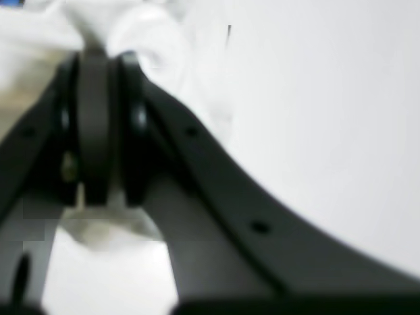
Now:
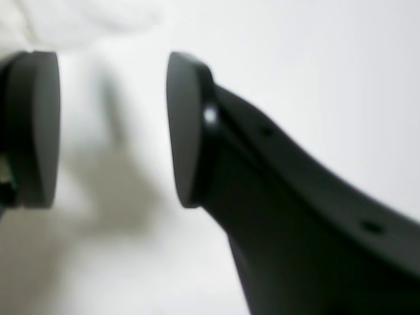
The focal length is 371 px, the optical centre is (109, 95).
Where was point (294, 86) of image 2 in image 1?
[333, 129]
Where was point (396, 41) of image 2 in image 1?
[412, 116]
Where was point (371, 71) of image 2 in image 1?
[390, 134]
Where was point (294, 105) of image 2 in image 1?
[329, 144]
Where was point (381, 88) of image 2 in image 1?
[394, 149]
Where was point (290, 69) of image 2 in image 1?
[332, 116]
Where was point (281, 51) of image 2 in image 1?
[330, 100]
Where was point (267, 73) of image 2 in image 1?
[315, 114]
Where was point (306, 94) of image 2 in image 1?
[340, 138]
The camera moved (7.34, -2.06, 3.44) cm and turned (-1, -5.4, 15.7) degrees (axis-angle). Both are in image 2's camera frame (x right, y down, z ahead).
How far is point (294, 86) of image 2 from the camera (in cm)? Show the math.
Same point in image 1: (333, 129)
Lens distortion: small
With the camera's turn undone = (333, 129) rotated by (1, 5.4, -15.7) degrees = (383, 54)
Parallax in x = 383 − 294 = 89 px
Pixels from centre = 383 − 109 = 274 px
Depth = (focal length × move right − pixels from centre × move ahead) / parallax = (371 × 7.34 − 274 × 3.44) / 89 = (2723.14 − 942.56) / 89 = 1780.58 / 89 = 20.0 cm
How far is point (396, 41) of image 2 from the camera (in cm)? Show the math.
Same point in image 1: (412, 116)
Lens distortion: small
With the camera's turn undone = (412, 116) rotated by (1, 5.4, -15.7) degrees = (468, 16)
Parallax in x = 468 − 396 = 72 px
Pixels from centre = 468 − 109 = 359 px
Depth = (focal length × move right − pixels from centre × move ahead) / parallax = (371 × 7.34 − 359 × 3.44) / 72 = (2723.14 − 1234.96) / 72 = 1488.18 / 72 = 20.7 cm
